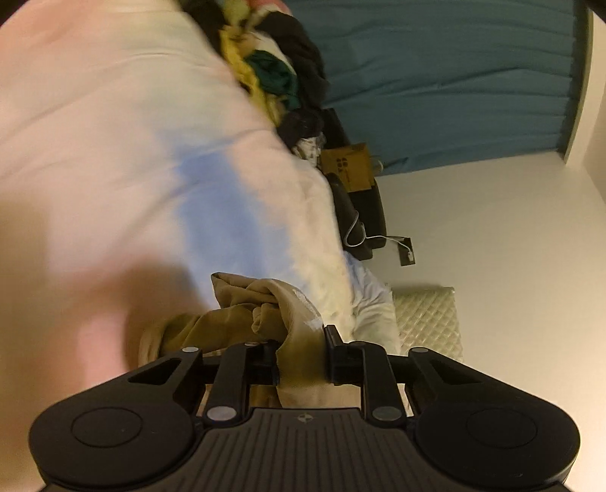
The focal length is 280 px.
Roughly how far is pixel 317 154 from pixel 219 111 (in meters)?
1.069

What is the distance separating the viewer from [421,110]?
1.428 m

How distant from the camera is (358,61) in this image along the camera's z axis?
1.184m

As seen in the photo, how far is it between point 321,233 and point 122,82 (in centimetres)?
48.1

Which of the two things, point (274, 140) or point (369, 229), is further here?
point (369, 229)

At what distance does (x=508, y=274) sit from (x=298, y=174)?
143.6 centimetres

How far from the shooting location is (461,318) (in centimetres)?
134.8

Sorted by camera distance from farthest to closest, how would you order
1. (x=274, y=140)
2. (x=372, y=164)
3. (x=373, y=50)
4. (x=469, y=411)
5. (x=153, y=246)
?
(x=372, y=164), (x=373, y=50), (x=274, y=140), (x=153, y=246), (x=469, y=411)

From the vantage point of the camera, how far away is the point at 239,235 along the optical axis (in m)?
0.360

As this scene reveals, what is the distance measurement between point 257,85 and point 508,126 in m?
1.651

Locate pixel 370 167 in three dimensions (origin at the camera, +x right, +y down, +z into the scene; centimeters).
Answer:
(35.3, -55.3, 152.3)

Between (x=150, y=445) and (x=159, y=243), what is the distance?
0.723 ft

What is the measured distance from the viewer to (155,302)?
0.713 ft

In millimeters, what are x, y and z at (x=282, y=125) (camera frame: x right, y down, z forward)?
(-102, -535, 993)

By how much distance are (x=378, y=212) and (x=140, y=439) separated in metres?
1.685

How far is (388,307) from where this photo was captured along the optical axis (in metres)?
1.094

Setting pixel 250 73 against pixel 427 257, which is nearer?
pixel 250 73

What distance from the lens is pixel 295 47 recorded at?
30.86 inches

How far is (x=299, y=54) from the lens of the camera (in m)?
0.810

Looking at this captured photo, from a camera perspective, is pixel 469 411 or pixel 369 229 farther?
pixel 369 229

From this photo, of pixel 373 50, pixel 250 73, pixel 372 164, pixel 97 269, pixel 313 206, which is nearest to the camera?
pixel 97 269

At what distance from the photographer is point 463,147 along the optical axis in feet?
5.345

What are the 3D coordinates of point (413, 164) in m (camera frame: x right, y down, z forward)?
(0.744, -0.714, 1.836)
